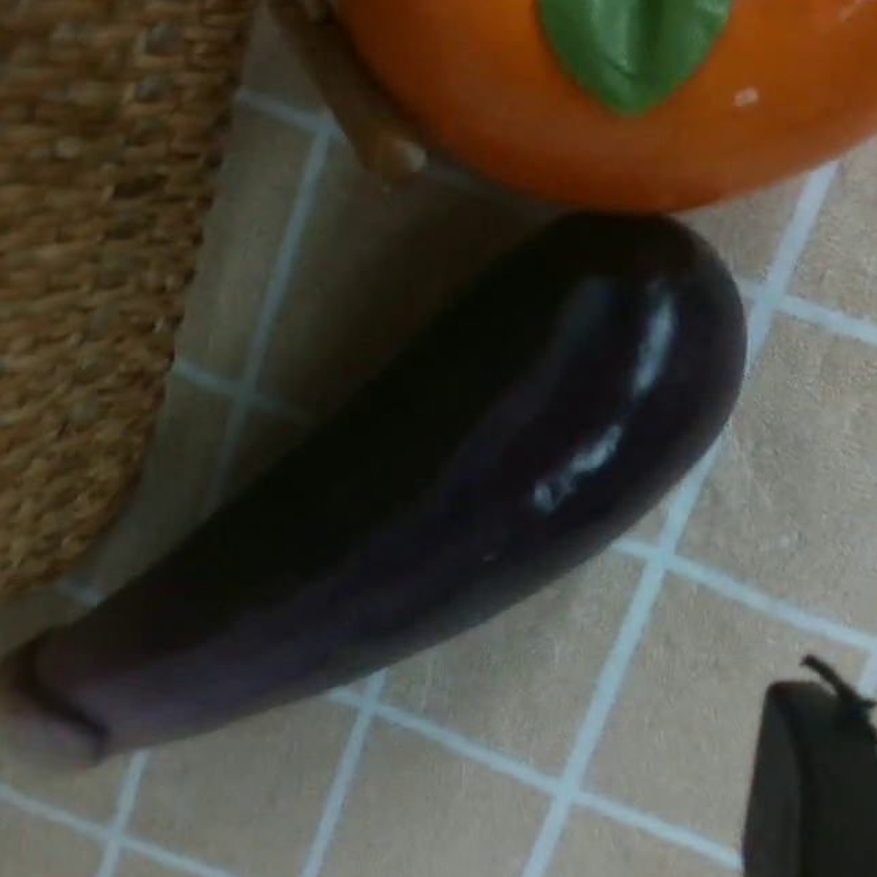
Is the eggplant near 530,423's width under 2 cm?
No
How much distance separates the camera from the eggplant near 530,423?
About 16.0 cm
